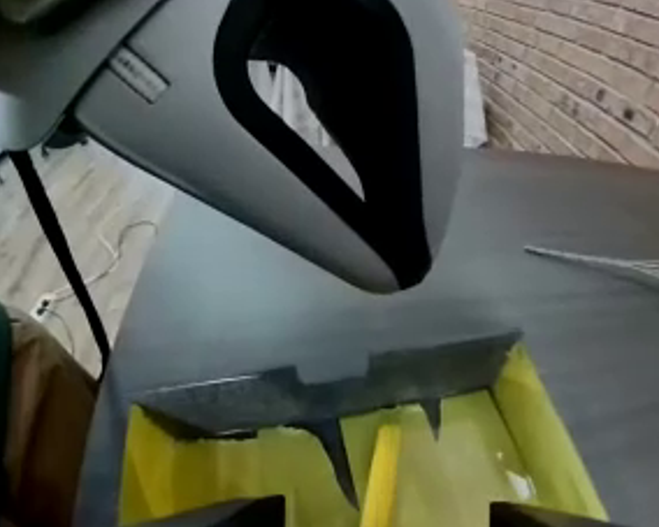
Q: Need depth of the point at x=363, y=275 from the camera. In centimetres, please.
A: About 12.1 cm.
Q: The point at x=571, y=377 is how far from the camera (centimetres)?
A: About 19.3 cm.
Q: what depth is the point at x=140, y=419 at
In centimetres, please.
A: About 15.2 cm.
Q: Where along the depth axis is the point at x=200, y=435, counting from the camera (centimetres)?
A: About 17.7 cm.
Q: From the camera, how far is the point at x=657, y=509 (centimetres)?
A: About 11.6 cm.
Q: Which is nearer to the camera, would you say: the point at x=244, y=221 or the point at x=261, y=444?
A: The point at x=244, y=221.
